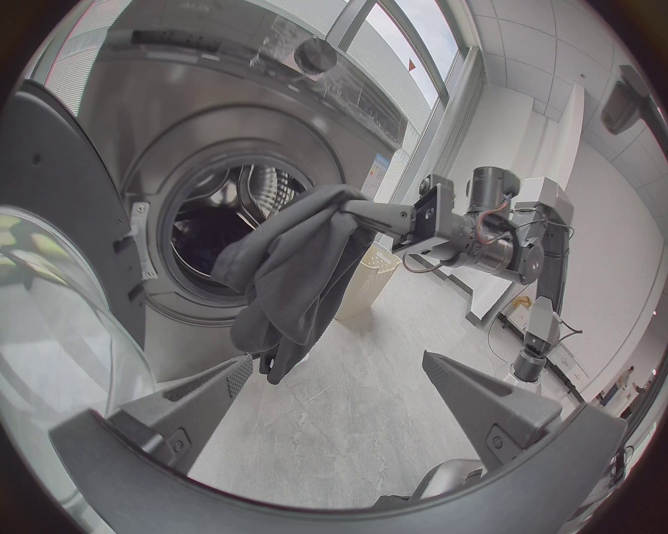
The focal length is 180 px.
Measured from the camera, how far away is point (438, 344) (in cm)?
102.5

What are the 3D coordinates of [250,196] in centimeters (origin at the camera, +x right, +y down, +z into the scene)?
(-26.2, -22.0, 52.0)

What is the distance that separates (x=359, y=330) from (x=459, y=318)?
122.7 cm

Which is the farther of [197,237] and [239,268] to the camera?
[197,237]

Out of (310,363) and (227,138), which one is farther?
(310,363)

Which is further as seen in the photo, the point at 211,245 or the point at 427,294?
the point at 427,294

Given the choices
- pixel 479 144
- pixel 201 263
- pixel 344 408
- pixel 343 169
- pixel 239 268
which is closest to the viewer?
pixel 239 268

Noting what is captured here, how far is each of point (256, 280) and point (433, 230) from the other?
0.516 feet

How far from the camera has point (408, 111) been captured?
1307 millimetres

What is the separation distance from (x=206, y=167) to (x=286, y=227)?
6.78 inches

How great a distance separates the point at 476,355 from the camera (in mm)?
1062

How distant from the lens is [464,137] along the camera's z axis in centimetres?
168.2

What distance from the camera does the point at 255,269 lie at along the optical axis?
15.8 centimetres

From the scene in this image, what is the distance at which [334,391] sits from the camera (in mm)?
576

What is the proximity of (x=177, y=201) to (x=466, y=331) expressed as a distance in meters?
1.90

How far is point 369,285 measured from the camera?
84.7 centimetres

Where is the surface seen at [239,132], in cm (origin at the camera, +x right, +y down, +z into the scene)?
(-13.2, -18.7, 19.8)

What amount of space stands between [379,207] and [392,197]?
208.3cm

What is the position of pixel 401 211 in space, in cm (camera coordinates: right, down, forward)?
(6.4, -5.2, 16.1)

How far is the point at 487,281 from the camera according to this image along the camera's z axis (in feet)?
5.12

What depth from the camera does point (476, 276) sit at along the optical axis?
205.5 cm

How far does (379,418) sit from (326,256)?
2.290ft

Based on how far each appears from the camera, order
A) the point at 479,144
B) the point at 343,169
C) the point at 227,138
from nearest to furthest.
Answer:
1. the point at 227,138
2. the point at 343,169
3. the point at 479,144
